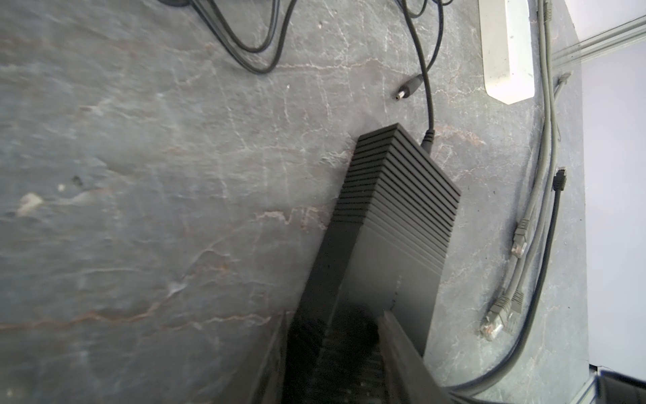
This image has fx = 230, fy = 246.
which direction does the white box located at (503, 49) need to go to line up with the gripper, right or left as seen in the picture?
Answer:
left
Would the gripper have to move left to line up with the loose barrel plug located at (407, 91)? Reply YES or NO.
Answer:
NO.
